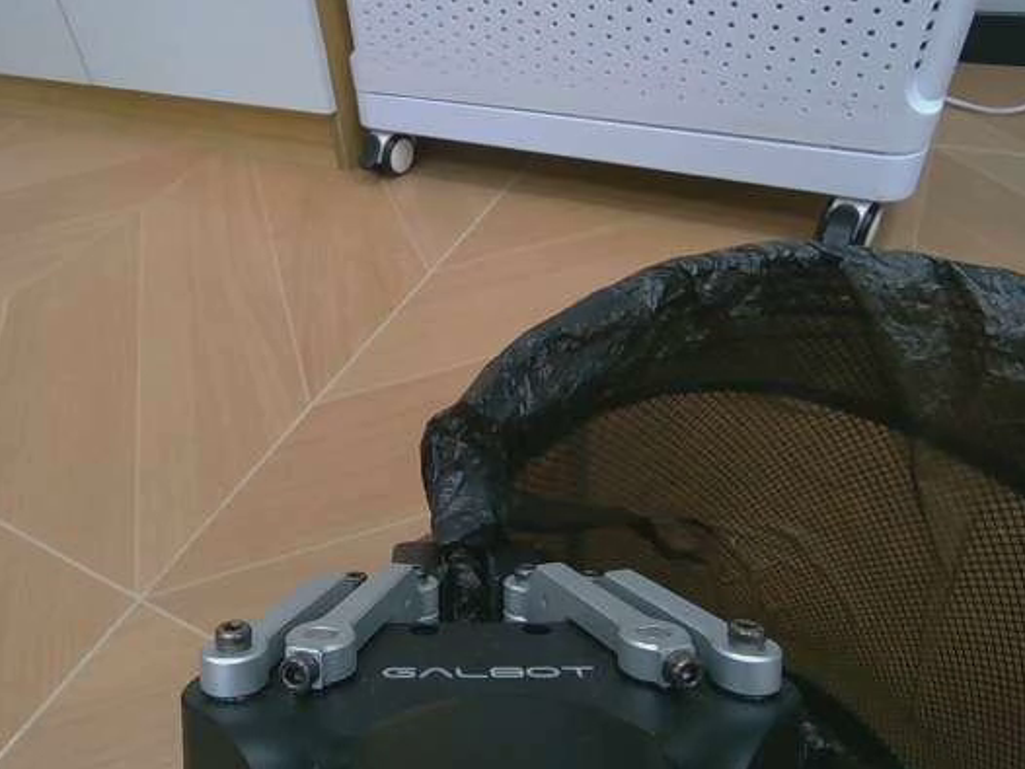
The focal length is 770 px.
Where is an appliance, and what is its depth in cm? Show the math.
Pixel: (636, 20)
Opposite edges: (353, 72), (953, 72)
Size in pixels = 953 − 353 = 600 px
True size ≈ 53.9 cm
Depth = focal length × true size / size in pixels = 770 × 53.9 / 600 = 69.2 cm
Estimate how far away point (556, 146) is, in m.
0.757
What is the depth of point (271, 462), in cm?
59.1
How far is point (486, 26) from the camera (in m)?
0.709
